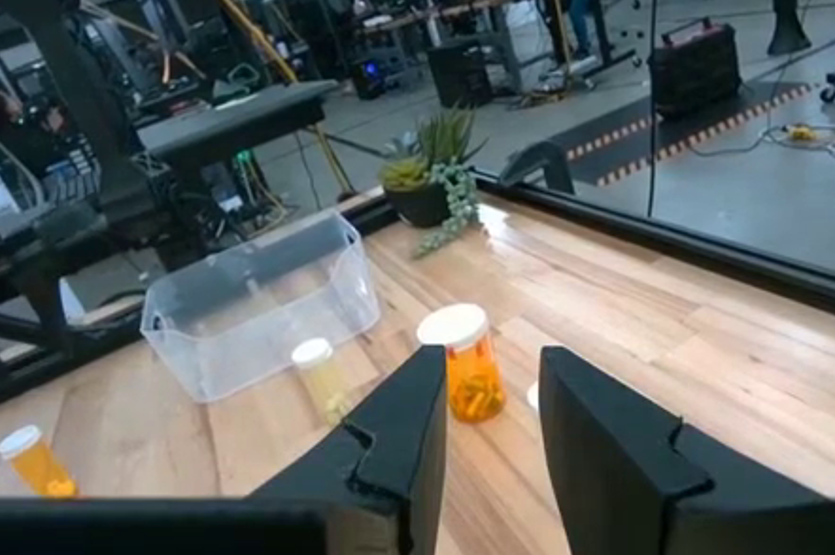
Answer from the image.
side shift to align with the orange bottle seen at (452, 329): Left 5 millimeters.
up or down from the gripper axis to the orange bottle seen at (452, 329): Down.
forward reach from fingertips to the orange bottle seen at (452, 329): 252 millimeters.
